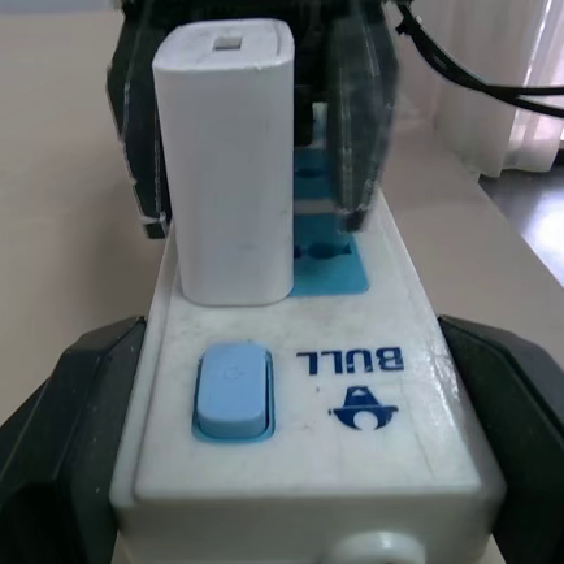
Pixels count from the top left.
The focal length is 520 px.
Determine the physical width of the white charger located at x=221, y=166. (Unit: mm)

22 millimetres.

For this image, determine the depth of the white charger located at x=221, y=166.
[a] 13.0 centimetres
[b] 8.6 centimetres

[b] 8.6 centimetres

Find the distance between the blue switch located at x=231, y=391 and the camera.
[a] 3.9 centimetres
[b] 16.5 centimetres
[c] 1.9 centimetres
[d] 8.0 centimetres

[d] 8.0 centimetres

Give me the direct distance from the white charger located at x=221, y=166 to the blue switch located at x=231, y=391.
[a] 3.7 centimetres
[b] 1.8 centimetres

[a] 3.7 centimetres

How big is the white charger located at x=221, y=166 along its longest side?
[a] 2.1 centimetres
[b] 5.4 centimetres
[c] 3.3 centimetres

[b] 5.4 centimetres

